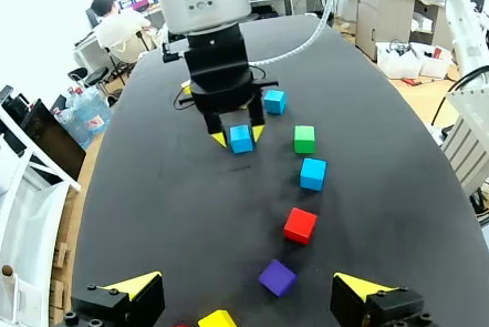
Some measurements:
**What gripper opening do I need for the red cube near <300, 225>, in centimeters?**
Something like 3.5 centimeters.

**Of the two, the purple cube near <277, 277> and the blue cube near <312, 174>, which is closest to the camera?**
I'd say the purple cube.

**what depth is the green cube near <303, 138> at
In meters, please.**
Somewhere near 0.327 meters.

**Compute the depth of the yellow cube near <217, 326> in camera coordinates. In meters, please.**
The yellow cube near <217, 326> sits about 0.219 meters away.

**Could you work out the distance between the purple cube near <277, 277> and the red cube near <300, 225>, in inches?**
They're about 2.6 inches apart.

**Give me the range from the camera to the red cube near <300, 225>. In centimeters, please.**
I'd say 26.2 centimeters.

